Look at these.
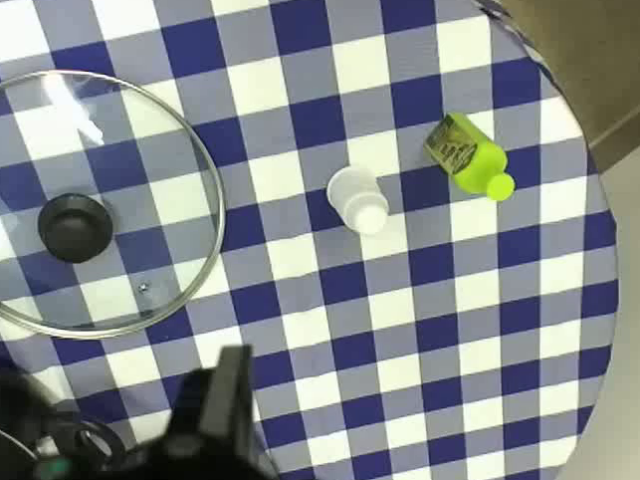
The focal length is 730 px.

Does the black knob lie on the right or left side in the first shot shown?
Left.
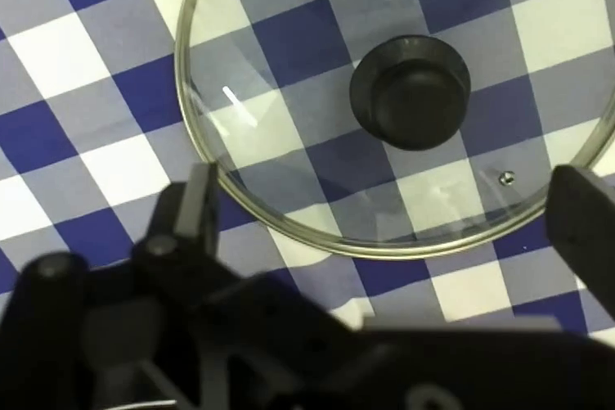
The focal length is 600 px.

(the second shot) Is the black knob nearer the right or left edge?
Right.
